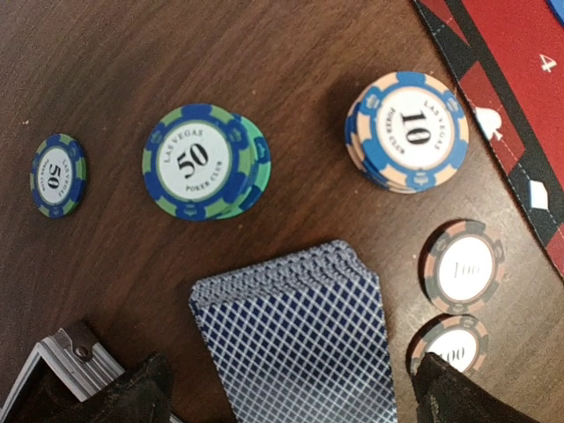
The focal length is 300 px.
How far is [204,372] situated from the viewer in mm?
116

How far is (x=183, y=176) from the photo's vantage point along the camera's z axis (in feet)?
0.31

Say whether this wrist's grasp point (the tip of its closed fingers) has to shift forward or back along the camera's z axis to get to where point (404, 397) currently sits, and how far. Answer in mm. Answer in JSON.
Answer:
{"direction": "forward", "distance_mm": 21}

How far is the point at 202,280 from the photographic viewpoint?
0.11 metres

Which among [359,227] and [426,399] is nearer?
[426,399]

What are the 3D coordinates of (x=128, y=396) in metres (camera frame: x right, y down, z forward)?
(-0.045, 0.049, 0.064)

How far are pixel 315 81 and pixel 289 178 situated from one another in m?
0.04

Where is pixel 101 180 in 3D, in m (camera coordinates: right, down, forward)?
(-0.082, -0.017, 0.111)

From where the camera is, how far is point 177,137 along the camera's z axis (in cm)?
9.4

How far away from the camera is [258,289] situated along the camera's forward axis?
9.9 cm

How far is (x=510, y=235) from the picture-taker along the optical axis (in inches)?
4.14

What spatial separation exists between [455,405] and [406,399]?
60mm

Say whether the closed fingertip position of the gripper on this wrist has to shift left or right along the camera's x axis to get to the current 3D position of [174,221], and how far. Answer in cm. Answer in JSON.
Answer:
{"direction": "left", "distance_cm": 4.6}

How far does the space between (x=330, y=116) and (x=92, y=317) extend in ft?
0.46

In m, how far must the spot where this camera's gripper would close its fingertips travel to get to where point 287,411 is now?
0.02

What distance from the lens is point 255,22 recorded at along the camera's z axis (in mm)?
102

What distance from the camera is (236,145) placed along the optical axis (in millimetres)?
94

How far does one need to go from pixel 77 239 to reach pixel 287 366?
10.8 cm

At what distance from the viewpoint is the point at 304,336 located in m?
0.10

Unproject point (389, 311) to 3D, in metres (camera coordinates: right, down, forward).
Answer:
(0.040, 0.036, 0.110)

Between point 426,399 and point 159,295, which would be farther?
point 159,295

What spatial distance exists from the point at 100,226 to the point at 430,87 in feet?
0.46

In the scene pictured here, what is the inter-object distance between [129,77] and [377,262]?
0.425 feet

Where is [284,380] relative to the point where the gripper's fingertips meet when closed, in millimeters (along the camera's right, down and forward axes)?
(-3, 5, 4)
